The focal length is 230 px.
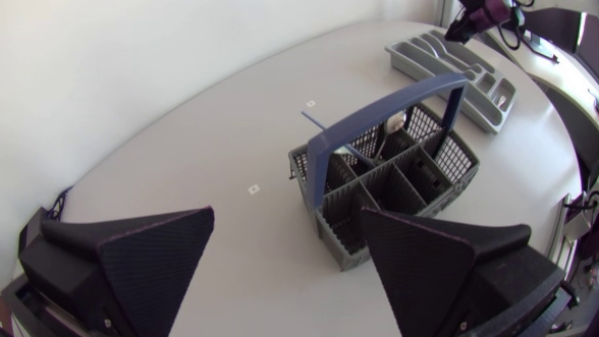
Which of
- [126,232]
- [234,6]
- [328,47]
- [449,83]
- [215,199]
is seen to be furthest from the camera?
[328,47]

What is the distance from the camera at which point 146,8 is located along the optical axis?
352 millimetres

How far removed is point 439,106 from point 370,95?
17.2 centimetres

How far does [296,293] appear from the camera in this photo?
0.974ft

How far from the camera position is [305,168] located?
296 mm

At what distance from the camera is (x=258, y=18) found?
0.551 m

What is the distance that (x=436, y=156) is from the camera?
1.033ft

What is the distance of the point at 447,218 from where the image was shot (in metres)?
0.321

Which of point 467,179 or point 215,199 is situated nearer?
point 467,179

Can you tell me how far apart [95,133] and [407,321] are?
740 millimetres

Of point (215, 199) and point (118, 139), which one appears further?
point (118, 139)

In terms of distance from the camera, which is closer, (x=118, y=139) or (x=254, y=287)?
(x=254, y=287)

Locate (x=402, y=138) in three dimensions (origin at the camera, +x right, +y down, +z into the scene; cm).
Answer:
(14.6, -4.0, 30.1)

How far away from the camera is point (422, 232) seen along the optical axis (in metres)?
0.067

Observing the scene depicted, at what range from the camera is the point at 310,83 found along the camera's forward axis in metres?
0.546

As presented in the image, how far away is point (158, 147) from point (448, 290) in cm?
60.1

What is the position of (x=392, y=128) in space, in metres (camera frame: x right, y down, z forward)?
(0.130, -0.053, 0.299)

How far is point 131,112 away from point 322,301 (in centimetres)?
63.9

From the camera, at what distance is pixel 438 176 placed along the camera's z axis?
0.262 metres

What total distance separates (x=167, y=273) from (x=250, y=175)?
35.3 centimetres

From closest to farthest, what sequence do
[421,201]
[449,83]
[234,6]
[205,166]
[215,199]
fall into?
1. [449,83]
2. [421,201]
3. [215,199]
4. [205,166]
5. [234,6]

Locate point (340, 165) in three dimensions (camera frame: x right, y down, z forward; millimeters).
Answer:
(52, -4, 287)

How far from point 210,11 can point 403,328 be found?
664 mm
